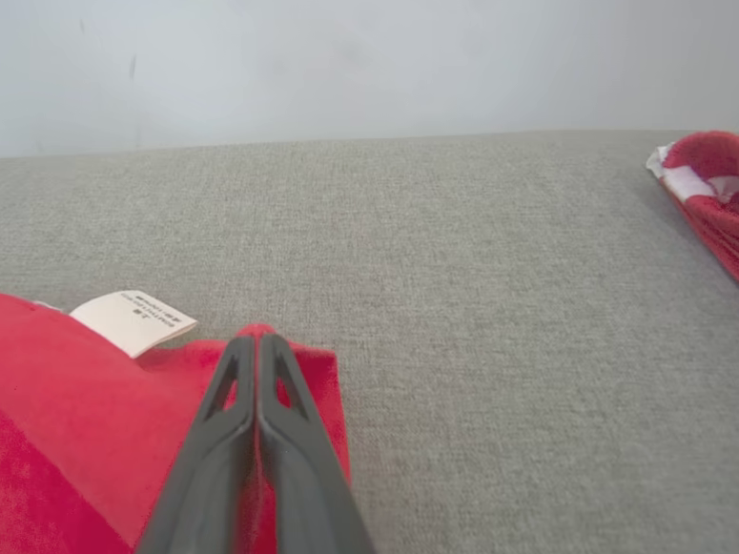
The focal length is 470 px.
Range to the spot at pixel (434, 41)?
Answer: approximately 41.5cm
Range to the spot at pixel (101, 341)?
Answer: approximately 13.5cm
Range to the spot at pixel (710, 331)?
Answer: approximately 18.7cm
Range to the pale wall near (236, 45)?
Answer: approximately 39.6cm
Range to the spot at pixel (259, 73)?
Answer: approximately 41.3cm
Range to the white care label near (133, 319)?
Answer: approximately 15.3cm
